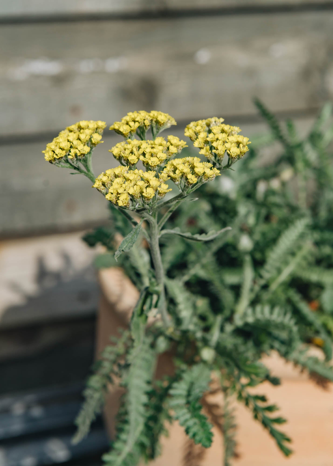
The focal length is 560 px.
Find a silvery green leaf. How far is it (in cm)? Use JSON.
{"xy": [196, 235], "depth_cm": 18.1}
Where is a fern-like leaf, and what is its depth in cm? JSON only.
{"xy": [99, 386], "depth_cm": 23.5}
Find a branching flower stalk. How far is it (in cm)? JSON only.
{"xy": [157, 166], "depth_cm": 17.1}
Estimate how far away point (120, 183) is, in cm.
16.6
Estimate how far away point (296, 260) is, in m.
0.274
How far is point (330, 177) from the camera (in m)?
0.319
